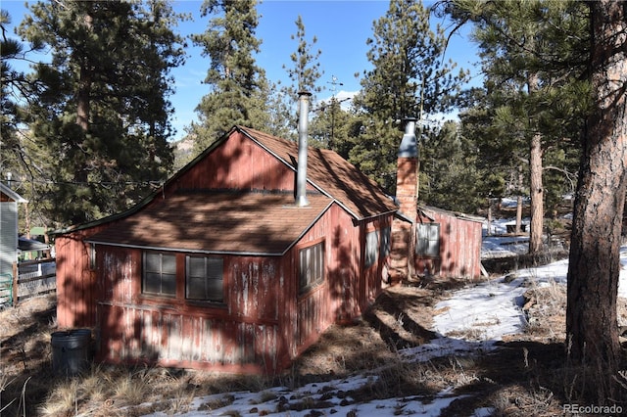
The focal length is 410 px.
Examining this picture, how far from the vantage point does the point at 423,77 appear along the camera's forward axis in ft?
81.2

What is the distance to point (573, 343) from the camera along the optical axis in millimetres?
5418

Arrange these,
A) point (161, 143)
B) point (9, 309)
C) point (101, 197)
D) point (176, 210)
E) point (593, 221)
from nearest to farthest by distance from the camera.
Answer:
1. point (593, 221)
2. point (176, 210)
3. point (9, 309)
4. point (101, 197)
5. point (161, 143)

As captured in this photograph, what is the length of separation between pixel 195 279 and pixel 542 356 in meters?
6.59

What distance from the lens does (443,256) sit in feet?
56.6

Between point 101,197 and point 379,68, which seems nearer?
point 101,197

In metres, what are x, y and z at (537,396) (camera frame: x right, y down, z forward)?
(2.26, 1.90, 4.16)

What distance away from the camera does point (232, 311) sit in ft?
28.2

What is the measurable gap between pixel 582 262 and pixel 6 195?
2327 cm

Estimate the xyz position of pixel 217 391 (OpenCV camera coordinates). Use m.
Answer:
(-1.74, 3.30, 7.45)

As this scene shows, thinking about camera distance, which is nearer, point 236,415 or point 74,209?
point 236,415

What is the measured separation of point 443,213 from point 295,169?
29.3 ft

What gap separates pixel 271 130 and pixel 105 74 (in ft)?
82.6

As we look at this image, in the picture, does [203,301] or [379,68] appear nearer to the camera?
[203,301]

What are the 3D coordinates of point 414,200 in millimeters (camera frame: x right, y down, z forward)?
(3951, -325, 16094)

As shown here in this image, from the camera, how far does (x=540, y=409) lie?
395 cm

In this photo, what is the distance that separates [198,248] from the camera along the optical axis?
856 cm

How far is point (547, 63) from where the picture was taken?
601 cm

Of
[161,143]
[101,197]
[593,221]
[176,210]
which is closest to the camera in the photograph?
[593,221]

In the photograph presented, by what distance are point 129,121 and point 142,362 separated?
59.4 feet

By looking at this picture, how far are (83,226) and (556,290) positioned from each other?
41.6 ft

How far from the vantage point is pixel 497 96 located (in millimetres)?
6812

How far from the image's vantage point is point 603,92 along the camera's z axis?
515 cm
